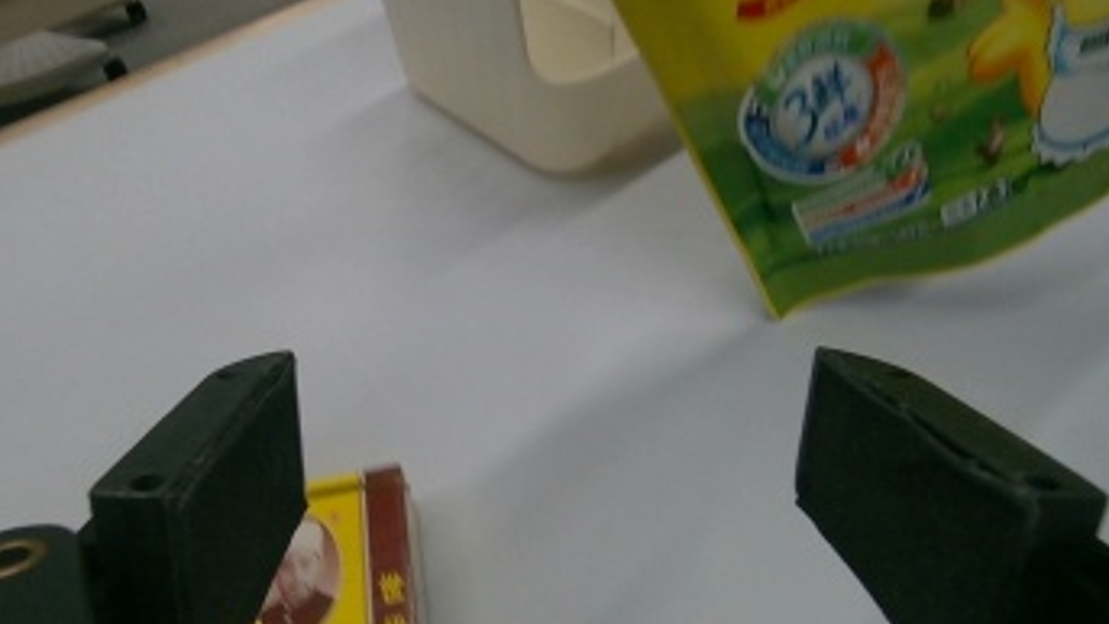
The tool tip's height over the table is 9.6 centimetres.
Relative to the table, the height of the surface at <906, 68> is 8.6 centimetres.
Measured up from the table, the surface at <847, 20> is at 9.9 centimetres.
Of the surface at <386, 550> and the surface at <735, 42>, the surface at <735, 42> is higher.
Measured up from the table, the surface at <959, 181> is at 5.3 centimetres.
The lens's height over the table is 18.8 centimetres.
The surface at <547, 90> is 4.7 centimetres above the table.
